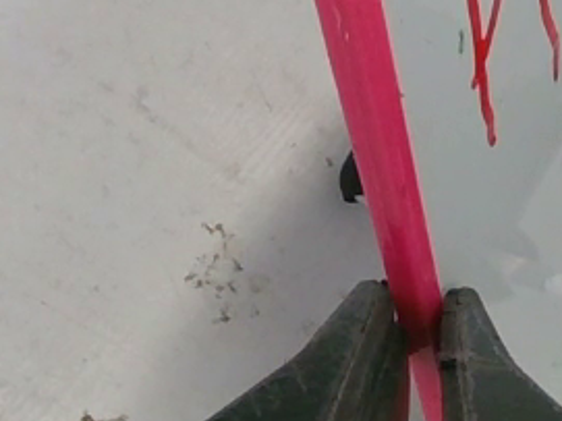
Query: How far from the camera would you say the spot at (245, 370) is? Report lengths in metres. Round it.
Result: 0.32 m
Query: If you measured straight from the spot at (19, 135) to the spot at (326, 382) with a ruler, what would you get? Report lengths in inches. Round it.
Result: 10 in
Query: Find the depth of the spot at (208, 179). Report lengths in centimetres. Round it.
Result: 35 cm
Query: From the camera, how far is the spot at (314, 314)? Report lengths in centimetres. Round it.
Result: 34 cm
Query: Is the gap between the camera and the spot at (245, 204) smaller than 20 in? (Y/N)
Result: Y
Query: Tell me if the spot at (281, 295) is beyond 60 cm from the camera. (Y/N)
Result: N
